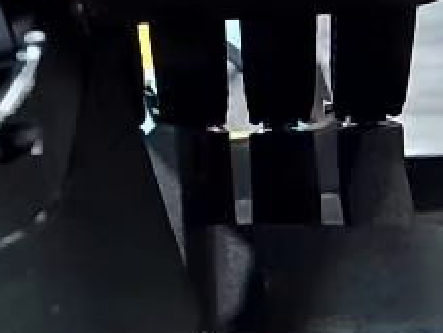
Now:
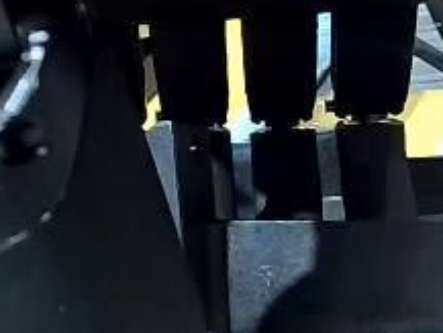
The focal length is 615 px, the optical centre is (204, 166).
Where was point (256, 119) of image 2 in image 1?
on the gripper
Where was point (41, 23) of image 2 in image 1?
on the gripper
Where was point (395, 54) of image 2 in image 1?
on the gripper
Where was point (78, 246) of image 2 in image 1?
on the gripper
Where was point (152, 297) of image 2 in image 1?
on the gripper
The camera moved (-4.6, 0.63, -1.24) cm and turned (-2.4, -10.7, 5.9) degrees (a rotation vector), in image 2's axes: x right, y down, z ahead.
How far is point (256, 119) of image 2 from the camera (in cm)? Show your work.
In image 1: it moves with the camera, so can't triangulate
Depth by eye ≈ 11.1 cm
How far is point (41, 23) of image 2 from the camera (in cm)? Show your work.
In image 1: it moves with the camera, so can't triangulate
Depth by eye ≈ 6.1 cm
